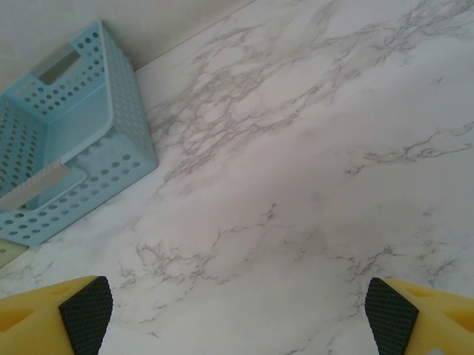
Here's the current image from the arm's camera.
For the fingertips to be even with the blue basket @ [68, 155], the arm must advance 0.194 metres.
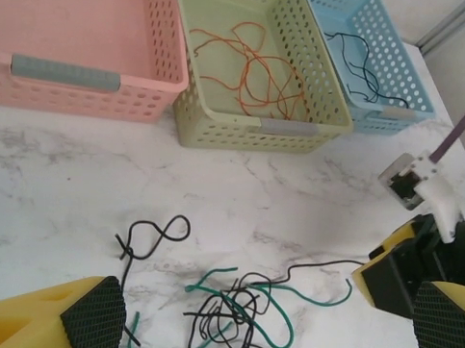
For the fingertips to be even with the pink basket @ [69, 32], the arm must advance 0.368 metres.
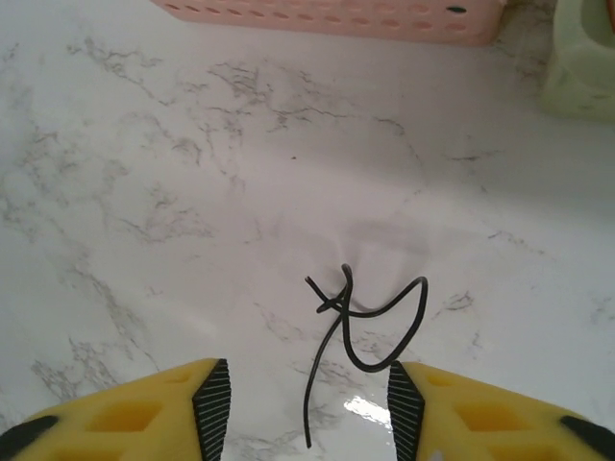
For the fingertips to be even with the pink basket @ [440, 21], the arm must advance 0.114 metres.
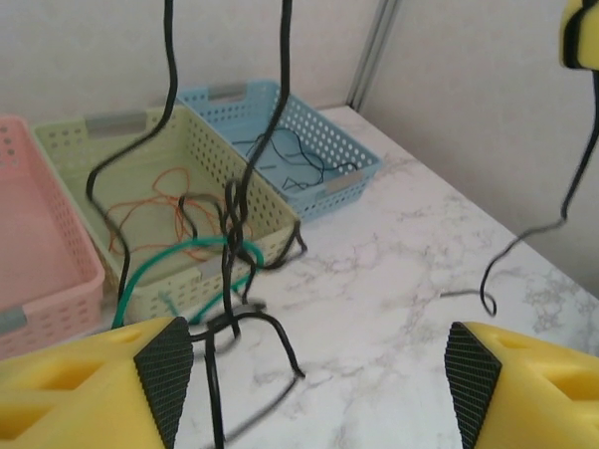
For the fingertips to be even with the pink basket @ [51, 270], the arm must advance 0.266 metres.
